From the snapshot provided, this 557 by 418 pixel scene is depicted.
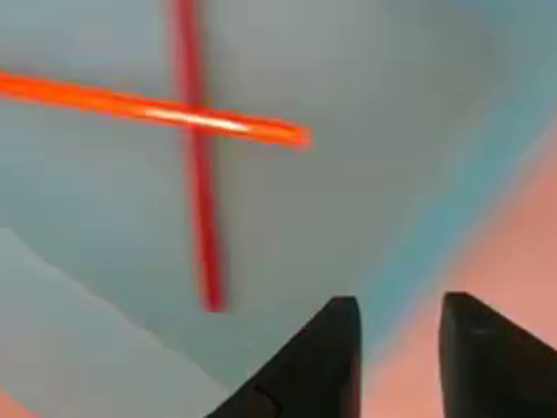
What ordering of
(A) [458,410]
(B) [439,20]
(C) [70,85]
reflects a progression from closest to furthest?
(A) [458,410], (B) [439,20], (C) [70,85]

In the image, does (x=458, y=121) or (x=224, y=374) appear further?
(x=224, y=374)

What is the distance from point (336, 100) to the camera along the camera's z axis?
0.818ft

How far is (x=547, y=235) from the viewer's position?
0.805ft

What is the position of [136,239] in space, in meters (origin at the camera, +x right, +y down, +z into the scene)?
(-0.055, 0.012, 0.268)

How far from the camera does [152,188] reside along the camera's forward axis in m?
0.264

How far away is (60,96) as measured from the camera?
0.263 m

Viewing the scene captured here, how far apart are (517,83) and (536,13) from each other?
25 mm

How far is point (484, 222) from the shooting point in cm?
24.8

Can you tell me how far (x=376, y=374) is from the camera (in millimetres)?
263

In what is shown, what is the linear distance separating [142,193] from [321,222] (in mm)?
70

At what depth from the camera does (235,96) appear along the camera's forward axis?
0.254 meters

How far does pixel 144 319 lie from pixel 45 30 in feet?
0.381

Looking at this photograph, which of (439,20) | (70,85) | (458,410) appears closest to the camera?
(458,410)

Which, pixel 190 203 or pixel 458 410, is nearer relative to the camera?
pixel 458 410

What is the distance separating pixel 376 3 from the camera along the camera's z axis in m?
0.242

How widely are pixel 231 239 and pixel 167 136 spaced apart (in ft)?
0.150

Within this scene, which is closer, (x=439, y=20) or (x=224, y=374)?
(x=439, y=20)

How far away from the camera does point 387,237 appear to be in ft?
0.834

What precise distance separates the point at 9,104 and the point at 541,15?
19.9 cm

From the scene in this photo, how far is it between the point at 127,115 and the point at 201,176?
0.118 feet

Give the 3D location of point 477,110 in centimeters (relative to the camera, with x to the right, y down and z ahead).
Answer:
(7.2, -3.5, 24.2)

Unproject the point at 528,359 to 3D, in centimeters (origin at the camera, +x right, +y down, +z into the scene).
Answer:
(3.0, 1.8, 7.9)
